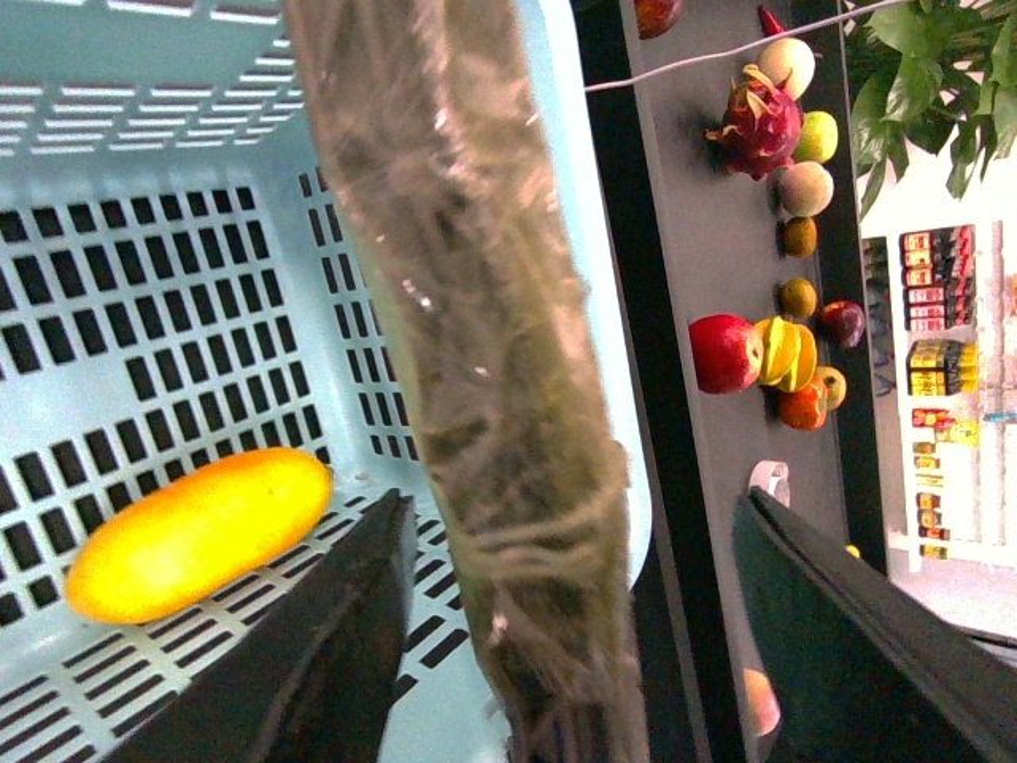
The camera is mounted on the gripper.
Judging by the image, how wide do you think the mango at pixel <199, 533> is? 2.2 inches
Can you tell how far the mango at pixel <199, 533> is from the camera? 11.3 inches
